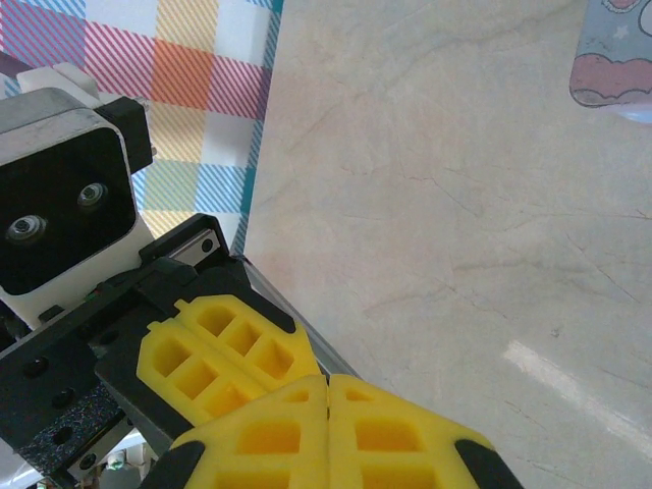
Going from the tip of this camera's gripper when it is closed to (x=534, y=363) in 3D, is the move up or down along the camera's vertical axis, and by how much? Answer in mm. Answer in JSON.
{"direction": "down", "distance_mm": 51}

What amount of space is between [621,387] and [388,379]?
0.700 ft

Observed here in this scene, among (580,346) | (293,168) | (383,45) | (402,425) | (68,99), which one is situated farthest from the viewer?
(293,168)

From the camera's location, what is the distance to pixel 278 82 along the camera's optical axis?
1.985 feet

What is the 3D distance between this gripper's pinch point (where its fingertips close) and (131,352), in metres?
0.063

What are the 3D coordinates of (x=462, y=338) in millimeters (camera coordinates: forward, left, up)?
(343, -121, -80)

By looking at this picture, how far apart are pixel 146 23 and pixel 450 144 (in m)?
0.481

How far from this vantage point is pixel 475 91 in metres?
0.330

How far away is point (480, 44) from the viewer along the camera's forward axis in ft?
1.068

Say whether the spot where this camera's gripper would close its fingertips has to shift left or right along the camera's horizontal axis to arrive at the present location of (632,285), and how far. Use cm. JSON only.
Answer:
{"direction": "right", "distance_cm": 18.9}

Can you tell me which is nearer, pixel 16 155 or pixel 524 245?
pixel 16 155

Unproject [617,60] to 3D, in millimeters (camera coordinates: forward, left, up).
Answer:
(184, -137, 86)

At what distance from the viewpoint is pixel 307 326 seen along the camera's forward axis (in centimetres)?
54.8

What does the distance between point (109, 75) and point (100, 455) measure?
57.4 centimetres

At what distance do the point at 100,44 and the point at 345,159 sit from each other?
1.263 feet

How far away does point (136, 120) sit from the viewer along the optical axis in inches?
4.56

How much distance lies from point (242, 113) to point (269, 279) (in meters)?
0.292

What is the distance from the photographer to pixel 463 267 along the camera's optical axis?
342mm

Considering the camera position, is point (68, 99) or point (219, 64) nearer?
point (68, 99)

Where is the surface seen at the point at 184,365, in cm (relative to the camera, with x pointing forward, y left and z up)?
(11.6, 4.0, -3.5)

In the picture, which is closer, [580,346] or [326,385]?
[326,385]

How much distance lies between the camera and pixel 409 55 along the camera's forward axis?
38.9 centimetres

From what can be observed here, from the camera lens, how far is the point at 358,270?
458 millimetres

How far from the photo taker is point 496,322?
31.7 cm

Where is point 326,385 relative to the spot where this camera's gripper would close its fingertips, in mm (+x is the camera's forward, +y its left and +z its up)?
(-10, 0, 6)

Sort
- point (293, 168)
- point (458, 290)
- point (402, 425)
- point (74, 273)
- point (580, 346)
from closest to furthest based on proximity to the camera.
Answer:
point (402, 425), point (74, 273), point (580, 346), point (458, 290), point (293, 168)

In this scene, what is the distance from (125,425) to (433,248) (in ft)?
0.946
